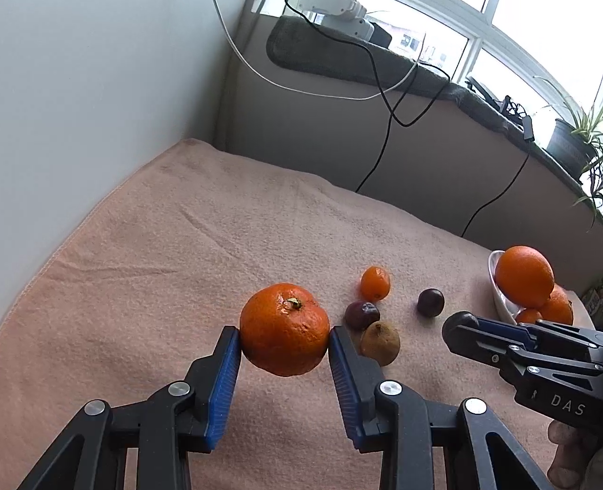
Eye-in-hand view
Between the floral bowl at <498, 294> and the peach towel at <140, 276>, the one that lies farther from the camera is the floral bowl.
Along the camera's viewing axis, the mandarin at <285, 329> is 0.107 m out.
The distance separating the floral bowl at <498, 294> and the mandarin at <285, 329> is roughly 0.242 m.
